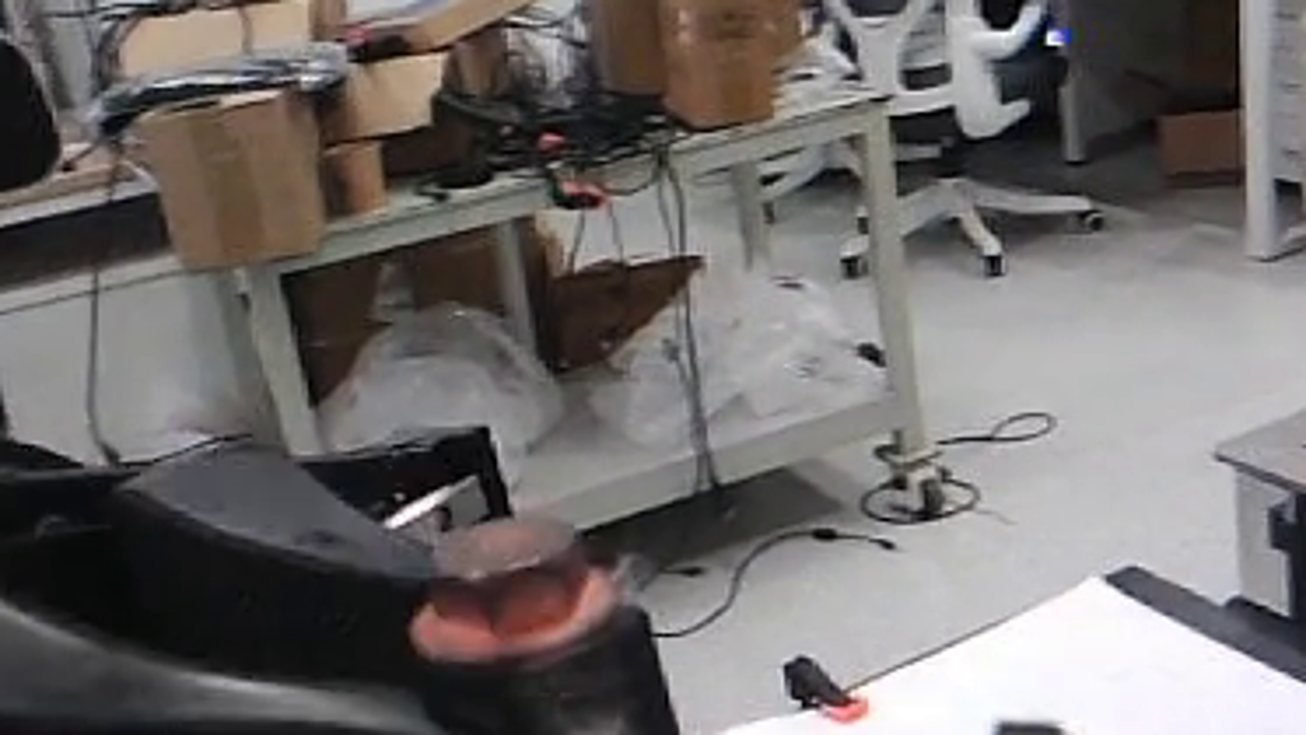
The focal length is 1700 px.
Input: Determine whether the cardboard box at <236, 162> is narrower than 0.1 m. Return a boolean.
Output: false
